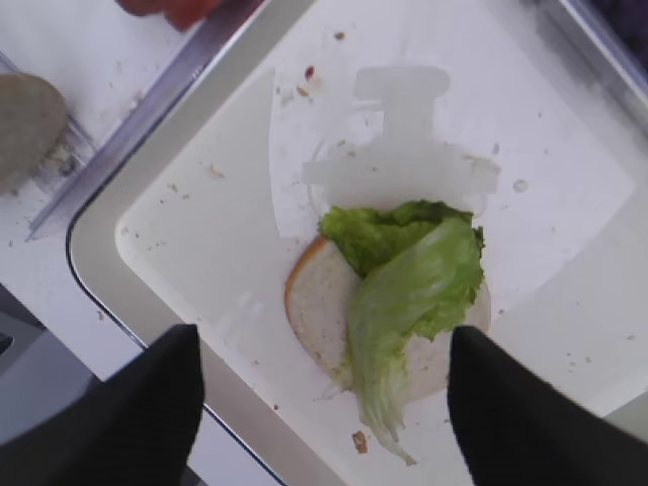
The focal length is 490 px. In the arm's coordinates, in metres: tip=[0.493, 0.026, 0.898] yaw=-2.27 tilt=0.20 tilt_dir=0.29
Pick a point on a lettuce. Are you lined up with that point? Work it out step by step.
Lettuce: pixel (415, 285)
Going straight down, the gripper lands at: (363, 245)
Error right in the image ≈ 0.023 m
Error up in the image ≈ -0.008 m
Image right, in the arm's axes = (cos(yaw), sin(yaw)) = (cos(-2.27), sin(-2.27)) = (-0.644, -0.765)
Image up, in the arm's axes = (-sin(yaw), cos(yaw)) = (0.765, -0.644)
Move = error right × image right + error up × image up = 0.023 × (-0.644, -0.765) + (-0.008) × (0.765, -0.644) = (-0.021, -0.012) m
New position = tip + move = (0.493, 0.026) + (-0.021, -0.012) = (0.472, 0.014) m
Length of the move = √((-0.021)² + (-0.012)²) = 0.024 m
Lined up (within 0.02 m)? 0.024 ≥ 0.02, so no
